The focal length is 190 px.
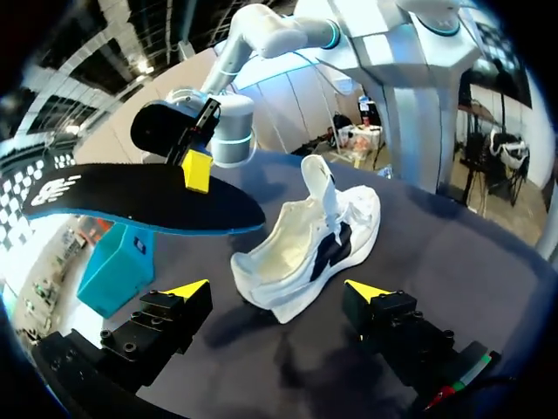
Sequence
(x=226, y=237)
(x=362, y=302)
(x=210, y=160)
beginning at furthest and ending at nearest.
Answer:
(x=226, y=237), (x=210, y=160), (x=362, y=302)

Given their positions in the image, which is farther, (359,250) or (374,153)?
(374,153)

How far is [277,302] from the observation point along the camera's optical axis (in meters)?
0.223

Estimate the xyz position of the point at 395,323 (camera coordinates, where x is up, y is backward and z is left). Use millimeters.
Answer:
(-44, -53, -47)

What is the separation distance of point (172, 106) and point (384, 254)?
38.1 cm

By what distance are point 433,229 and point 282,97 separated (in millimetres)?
2434

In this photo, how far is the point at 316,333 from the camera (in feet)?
0.696

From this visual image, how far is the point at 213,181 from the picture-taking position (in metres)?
0.177

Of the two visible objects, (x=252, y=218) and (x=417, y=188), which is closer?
(x=252, y=218)

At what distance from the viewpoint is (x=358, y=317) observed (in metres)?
0.082

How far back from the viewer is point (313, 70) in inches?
80.20

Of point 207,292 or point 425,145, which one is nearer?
point 207,292

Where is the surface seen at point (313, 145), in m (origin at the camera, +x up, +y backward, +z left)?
(1.040, -2.629, -0.546)

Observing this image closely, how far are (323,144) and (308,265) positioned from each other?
2734 mm

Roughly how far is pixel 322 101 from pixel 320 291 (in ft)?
9.323

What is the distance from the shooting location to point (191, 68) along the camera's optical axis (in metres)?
1.446

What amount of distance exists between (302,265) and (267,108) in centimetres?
234.1

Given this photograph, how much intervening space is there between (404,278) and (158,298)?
296 millimetres

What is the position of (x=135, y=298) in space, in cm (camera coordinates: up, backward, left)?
(-24.8, -38.1, 41.8)

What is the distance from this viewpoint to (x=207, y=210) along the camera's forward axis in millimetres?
133

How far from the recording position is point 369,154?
2.004 meters

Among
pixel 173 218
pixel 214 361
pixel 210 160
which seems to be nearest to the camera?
pixel 173 218

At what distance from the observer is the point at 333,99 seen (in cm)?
242.6
